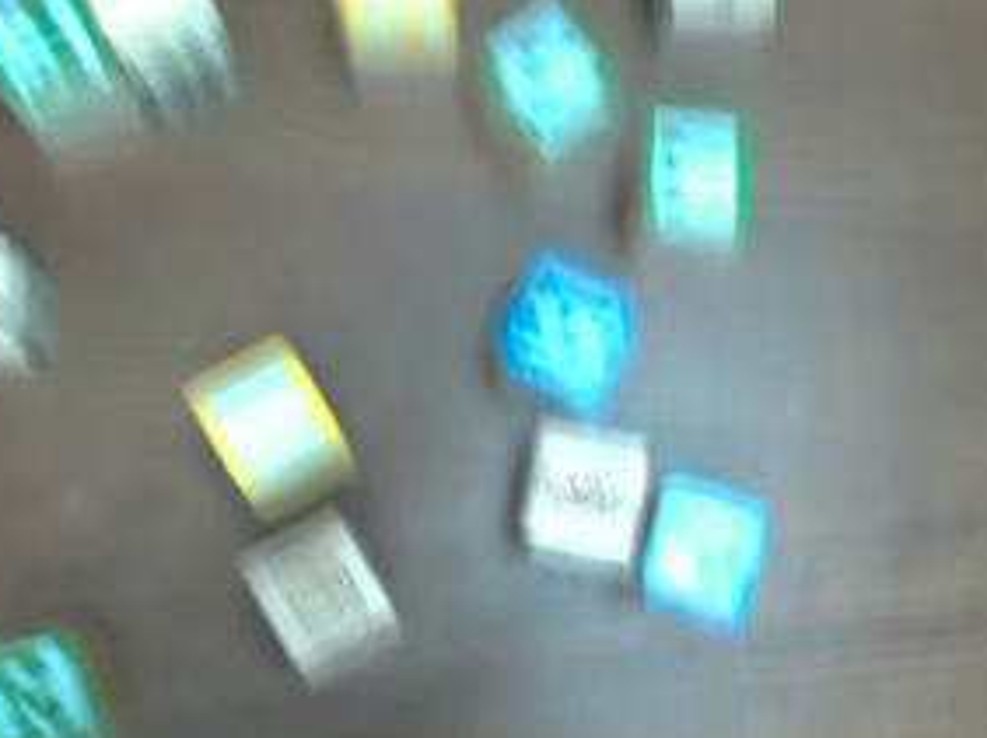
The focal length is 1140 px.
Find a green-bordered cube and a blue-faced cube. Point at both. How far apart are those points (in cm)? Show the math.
Green-bordered cube: at (29, 683), depth ≈ 28.8 cm
Blue-faced cube: at (698, 564), depth ≈ 30.7 cm
Gap across the image ≈ 17.4 cm
Depth gap = 30.7 - 28.8 = 1.9 cm
Distance = √(gap across the image² + depth gap²) = √(17.4² + 1.9²) = 17.5 cm
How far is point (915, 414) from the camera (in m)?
0.347
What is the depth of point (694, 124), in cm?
34.2
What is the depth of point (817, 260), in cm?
34.5
